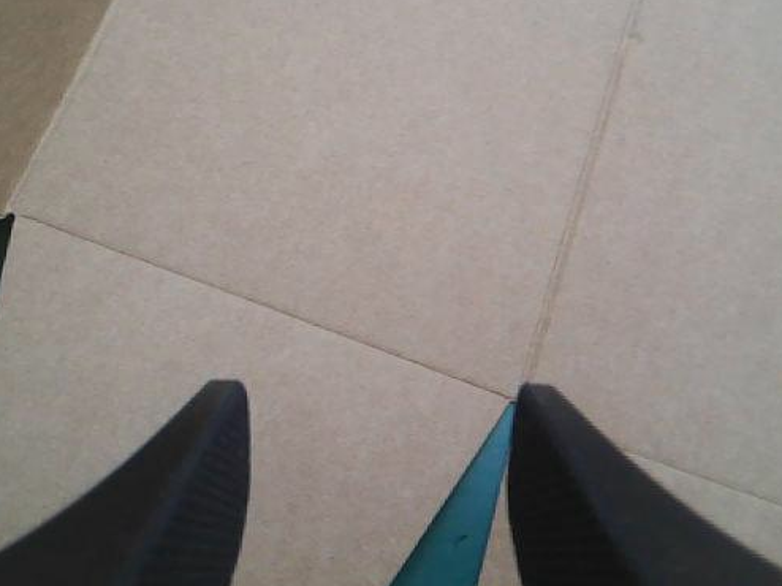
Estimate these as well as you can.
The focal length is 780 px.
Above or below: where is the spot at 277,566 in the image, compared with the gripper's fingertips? Below
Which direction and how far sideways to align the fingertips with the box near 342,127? Left by 1.2 cm
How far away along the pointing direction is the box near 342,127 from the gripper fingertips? 19.0 cm
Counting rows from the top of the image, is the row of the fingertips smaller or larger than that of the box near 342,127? Larger
